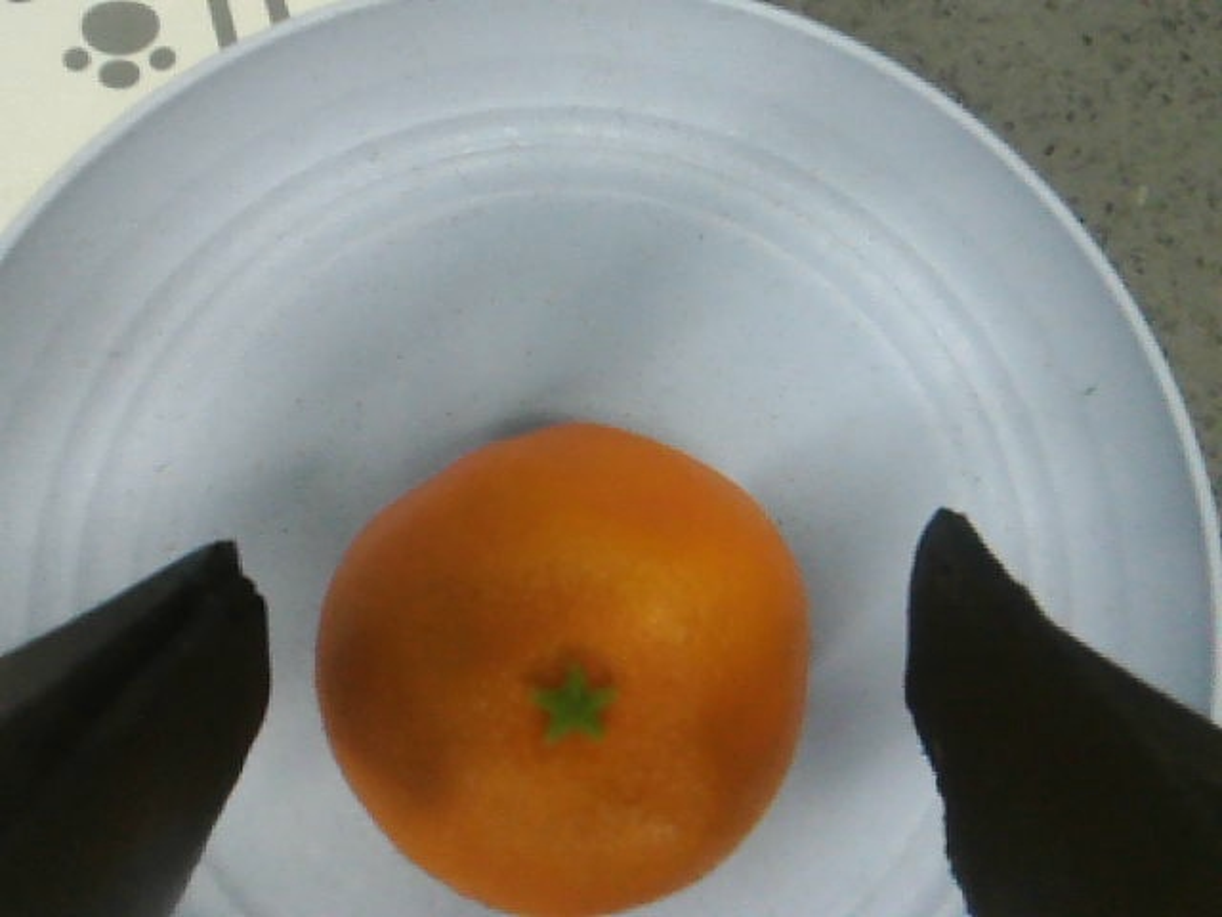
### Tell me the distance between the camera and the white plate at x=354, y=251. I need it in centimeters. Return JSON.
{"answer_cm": 18.5}

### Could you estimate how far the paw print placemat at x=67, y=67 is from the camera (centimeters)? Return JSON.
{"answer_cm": 18.6}

